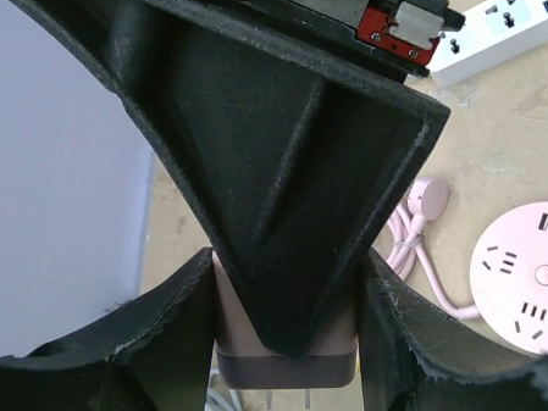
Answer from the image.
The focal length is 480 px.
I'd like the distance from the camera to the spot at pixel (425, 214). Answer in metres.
0.398 metres.

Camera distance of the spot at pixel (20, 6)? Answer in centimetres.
9.3 centimetres.

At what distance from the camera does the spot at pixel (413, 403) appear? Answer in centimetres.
6.9 centimetres.

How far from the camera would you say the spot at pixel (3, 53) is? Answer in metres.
0.611 metres.

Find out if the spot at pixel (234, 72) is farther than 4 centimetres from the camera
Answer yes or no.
Yes.

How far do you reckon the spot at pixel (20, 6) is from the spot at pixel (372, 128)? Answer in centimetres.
7.3 centimetres.

